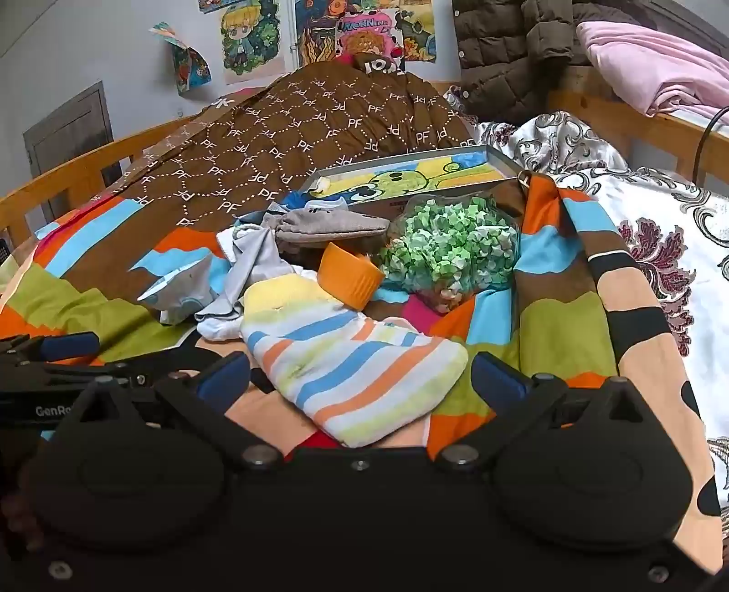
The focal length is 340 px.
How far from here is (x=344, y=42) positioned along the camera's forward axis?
1087mm

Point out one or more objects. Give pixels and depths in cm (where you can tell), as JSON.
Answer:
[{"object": "striped sock", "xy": [351, 369], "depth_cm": 25.0}, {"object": "bed", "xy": [561, 328]}]

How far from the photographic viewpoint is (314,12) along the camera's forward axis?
3.331ft

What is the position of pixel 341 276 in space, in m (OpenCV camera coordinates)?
(-0.030, -0.014, 0.331)

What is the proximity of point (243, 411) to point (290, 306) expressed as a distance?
10.6cm

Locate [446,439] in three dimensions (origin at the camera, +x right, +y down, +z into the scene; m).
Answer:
(0.052, 0.103, 0.217)

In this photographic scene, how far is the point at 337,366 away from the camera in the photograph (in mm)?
252

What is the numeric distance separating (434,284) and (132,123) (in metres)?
1.711

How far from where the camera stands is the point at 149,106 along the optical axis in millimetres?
1166

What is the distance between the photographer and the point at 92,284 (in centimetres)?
33.5

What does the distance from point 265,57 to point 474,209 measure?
1.260 metres

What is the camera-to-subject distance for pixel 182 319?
1.060 feet

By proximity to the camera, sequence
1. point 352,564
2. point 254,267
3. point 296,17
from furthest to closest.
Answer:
point 296,17 > point 254,267 > point 352,564

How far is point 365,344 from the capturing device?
0.868ft

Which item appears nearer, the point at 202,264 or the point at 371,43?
the point at 202,264

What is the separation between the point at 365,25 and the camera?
3.443ft

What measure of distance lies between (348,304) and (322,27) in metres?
1.311
